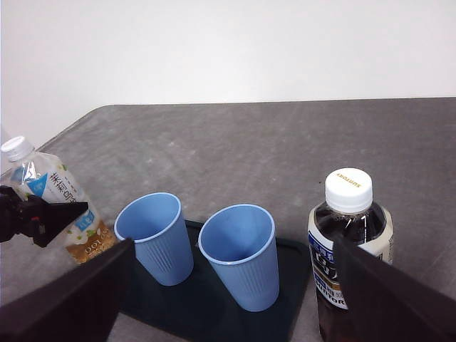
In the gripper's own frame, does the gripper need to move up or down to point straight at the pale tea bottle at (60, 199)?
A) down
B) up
A
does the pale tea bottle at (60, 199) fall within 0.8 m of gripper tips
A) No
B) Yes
B
